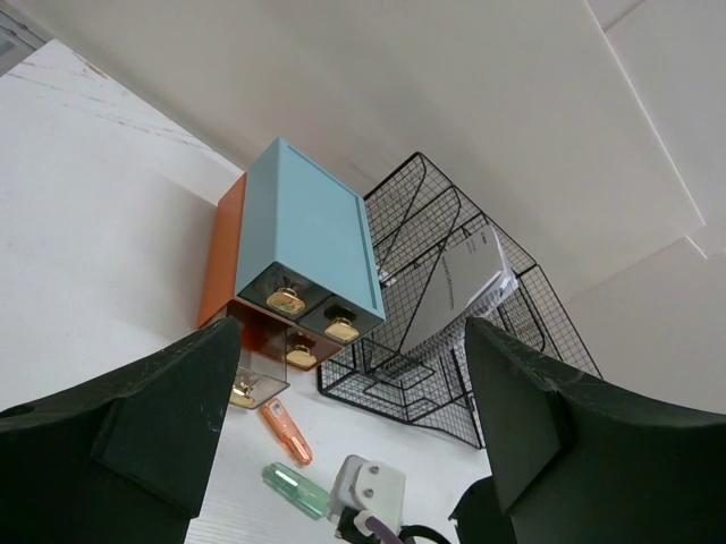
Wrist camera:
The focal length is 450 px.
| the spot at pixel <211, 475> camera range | 0.42 m. |
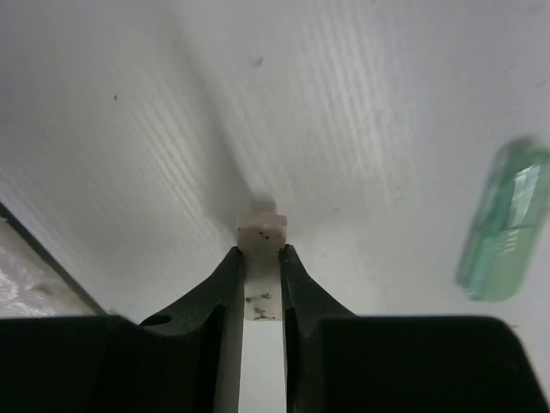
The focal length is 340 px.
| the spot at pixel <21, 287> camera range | 0.15 m. |
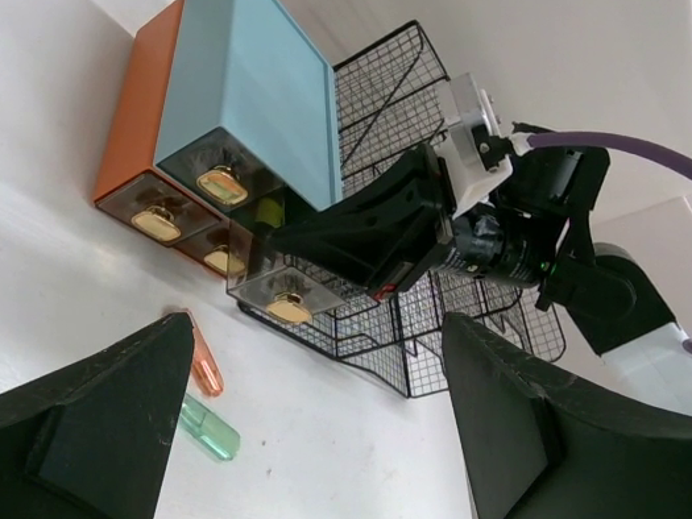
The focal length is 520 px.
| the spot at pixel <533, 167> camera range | 0.36 m. |
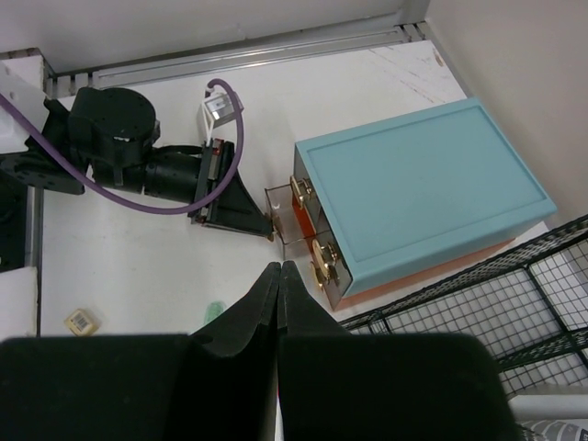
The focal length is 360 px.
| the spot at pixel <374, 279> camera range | 0.35 m. |
